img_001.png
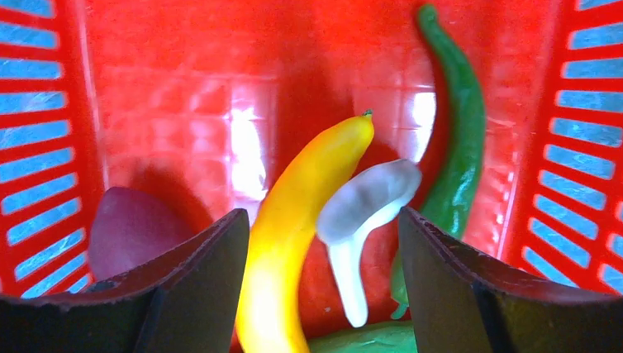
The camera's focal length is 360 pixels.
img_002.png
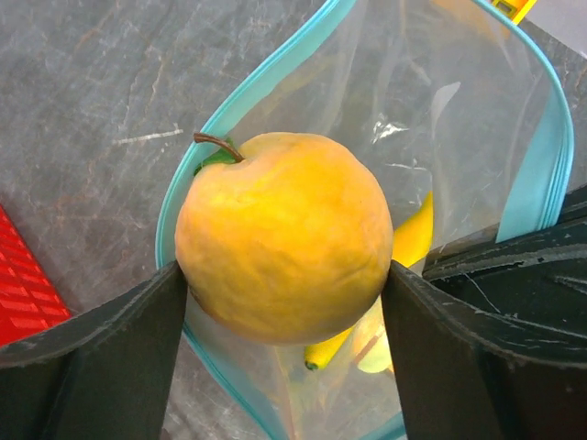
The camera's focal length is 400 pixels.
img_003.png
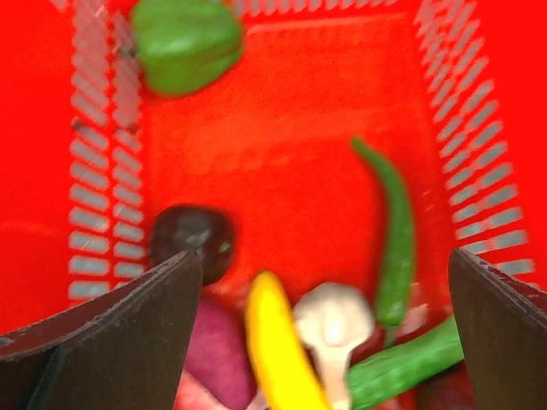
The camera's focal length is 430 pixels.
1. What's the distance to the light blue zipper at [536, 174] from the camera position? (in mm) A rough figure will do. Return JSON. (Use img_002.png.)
{"result_mm": 107}
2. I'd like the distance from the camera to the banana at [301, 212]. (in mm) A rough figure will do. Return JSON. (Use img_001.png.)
{"result_mm": 165}
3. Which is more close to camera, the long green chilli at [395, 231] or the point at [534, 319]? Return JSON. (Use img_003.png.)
{"result": "point at [534, 319]"}
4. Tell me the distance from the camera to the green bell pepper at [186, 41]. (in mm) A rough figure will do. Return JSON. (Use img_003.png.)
{"result_mm": 345}
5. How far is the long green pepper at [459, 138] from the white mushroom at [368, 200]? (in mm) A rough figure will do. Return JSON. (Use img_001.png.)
{"result_mm": 63}
